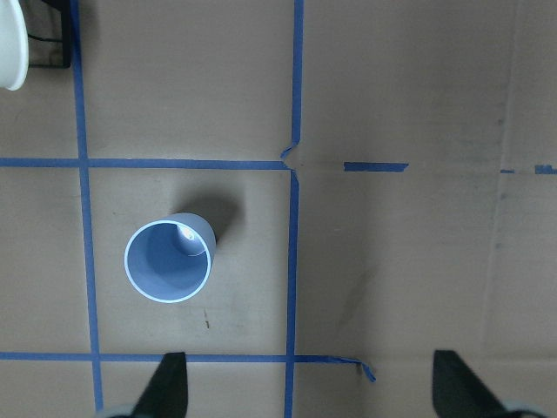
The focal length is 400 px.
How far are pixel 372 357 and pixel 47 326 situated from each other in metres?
0.40

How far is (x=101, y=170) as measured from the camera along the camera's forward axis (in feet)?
1.51

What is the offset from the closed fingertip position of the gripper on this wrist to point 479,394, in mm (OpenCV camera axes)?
(44, -6, -46)

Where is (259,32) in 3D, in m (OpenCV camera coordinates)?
(-0.024, -0.190, 0.436)

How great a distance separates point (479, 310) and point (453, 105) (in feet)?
0.82

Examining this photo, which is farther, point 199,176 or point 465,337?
point 465,337

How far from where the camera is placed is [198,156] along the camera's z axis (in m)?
0.46

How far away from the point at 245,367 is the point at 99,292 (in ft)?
0.66

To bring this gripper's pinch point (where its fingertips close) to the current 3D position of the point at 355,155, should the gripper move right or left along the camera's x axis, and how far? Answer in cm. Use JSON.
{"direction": "right", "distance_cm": 7.2}

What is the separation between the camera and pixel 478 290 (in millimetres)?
491

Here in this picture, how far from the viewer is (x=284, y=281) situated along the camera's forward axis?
1.595ft

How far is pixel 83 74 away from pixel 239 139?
18.4cm

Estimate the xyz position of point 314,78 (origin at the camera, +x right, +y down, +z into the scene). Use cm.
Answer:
(3.6, -14.3, 44.5)

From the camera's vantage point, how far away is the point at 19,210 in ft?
1.53

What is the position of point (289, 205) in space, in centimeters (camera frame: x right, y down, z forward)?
(0.8, -0.4, 47.0)

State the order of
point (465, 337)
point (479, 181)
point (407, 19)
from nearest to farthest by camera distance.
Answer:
point (407, 19) < point (479, 181) < point (465, 337)

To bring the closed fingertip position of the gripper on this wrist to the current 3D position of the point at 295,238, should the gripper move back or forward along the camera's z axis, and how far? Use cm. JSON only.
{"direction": "forward", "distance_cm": 31.7}

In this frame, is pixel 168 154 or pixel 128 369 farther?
pixel 128 369

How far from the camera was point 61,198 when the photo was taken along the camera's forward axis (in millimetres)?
464

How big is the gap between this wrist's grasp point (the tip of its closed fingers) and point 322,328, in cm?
35.1

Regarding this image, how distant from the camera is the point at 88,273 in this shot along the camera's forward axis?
0.48 m

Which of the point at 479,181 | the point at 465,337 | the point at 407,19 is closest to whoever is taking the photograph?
the point at 407,19

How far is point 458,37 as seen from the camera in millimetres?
440

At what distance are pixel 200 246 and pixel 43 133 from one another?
0.22 meters

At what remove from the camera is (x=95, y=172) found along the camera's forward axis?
0.46 metres

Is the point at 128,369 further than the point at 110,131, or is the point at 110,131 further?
the point at 128,369

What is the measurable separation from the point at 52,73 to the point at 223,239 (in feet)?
0.86
